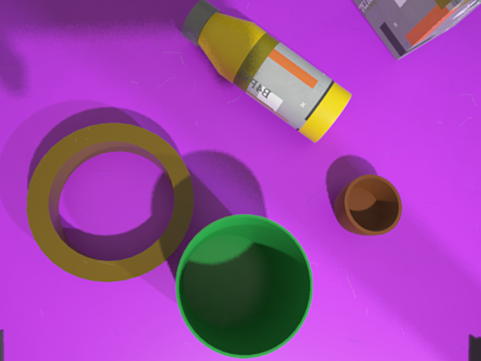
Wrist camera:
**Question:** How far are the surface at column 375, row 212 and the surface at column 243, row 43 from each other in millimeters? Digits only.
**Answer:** 155

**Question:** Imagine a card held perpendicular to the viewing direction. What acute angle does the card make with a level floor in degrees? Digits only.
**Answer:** 15

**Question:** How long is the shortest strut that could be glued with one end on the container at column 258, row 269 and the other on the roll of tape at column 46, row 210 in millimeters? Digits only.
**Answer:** 6

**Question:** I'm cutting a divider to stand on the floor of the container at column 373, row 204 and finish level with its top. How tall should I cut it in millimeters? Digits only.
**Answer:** 23

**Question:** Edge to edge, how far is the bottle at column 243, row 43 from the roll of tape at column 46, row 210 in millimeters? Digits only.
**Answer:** 65

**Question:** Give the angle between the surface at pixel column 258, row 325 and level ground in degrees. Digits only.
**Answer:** 83

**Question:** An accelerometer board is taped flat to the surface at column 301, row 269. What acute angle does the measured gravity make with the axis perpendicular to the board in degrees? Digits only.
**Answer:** 89

